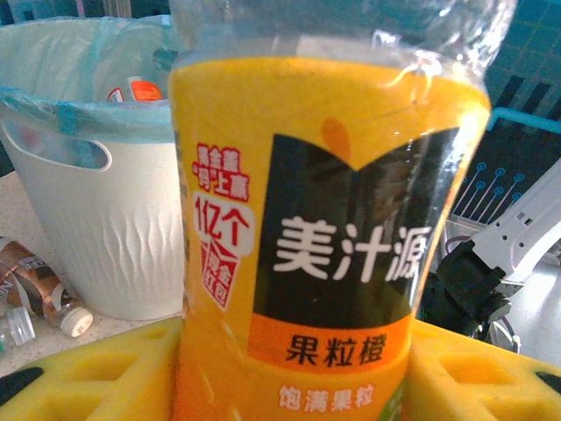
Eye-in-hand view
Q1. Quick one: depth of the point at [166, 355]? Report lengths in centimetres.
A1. about 7.3 centimetres

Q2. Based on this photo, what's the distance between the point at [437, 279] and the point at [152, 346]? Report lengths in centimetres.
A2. about 51.8 centimetres

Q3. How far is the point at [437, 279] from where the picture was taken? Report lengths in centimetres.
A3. about 51.1 centimetres

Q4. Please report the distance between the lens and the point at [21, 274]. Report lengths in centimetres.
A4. about 40.5 centimetres

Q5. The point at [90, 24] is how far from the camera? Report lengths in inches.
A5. about 16.1 inches

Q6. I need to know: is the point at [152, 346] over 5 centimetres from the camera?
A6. yes

